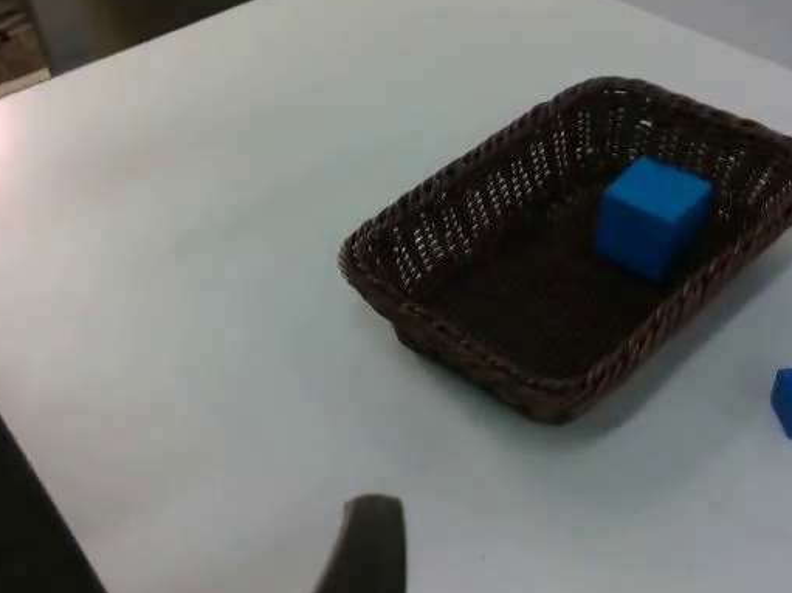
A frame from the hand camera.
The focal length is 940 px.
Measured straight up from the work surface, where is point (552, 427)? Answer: approx. 0.0 in
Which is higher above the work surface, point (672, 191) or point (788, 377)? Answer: point (672, 191)
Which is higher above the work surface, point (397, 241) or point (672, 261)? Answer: point (397, 241)
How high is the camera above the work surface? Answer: approx. 17.5 in
